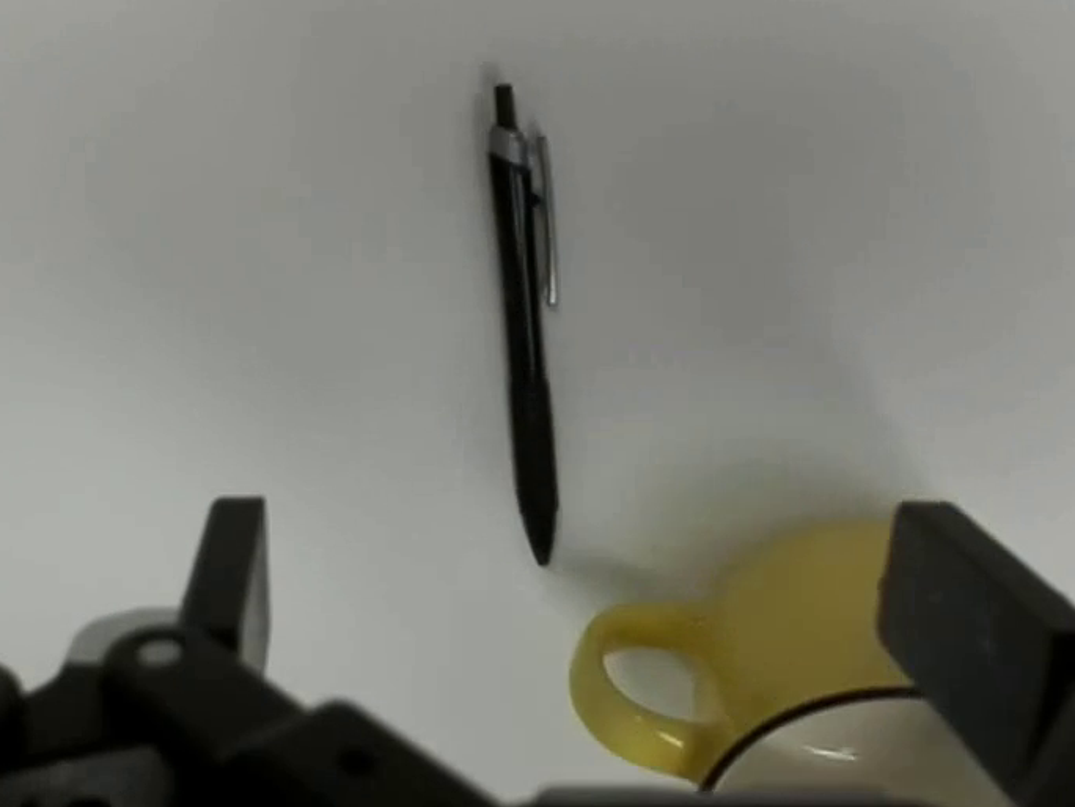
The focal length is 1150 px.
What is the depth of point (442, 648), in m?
0.38
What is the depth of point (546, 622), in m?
0.36
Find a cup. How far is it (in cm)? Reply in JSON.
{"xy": [819, 721], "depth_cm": 25.4}
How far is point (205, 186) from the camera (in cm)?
33.0
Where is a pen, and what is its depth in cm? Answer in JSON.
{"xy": [519, 151], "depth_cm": 30.0}
